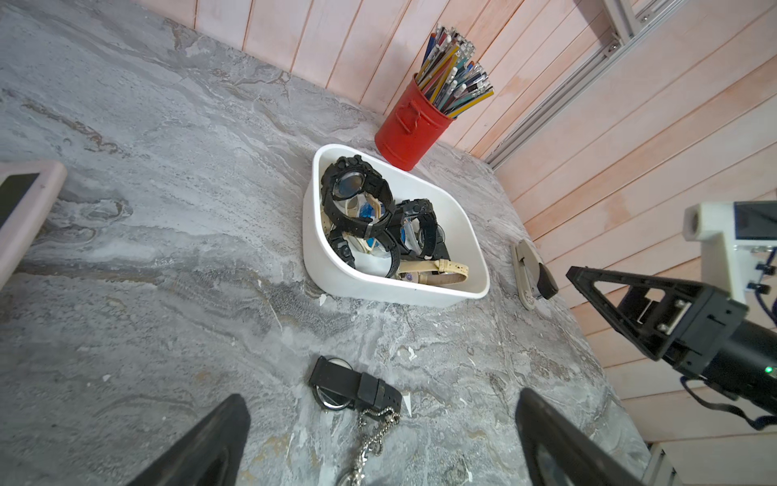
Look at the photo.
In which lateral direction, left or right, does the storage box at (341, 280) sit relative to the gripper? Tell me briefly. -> Left, judging by the image.
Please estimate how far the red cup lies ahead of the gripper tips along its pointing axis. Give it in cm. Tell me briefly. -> 39.7 centimetres.
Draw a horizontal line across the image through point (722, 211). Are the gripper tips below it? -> Yes.
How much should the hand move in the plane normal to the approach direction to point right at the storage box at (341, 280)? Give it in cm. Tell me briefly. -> The gripper should go 3.6 centimetres left and 4.7 centimetres down.
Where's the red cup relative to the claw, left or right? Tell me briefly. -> That's right.
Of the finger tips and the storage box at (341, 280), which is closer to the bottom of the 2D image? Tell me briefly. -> The finger tips are closer to the bottom edge than the storage box at (341, 280).
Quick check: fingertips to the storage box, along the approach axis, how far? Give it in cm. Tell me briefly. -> 14.5 centimetres from the fingertips.
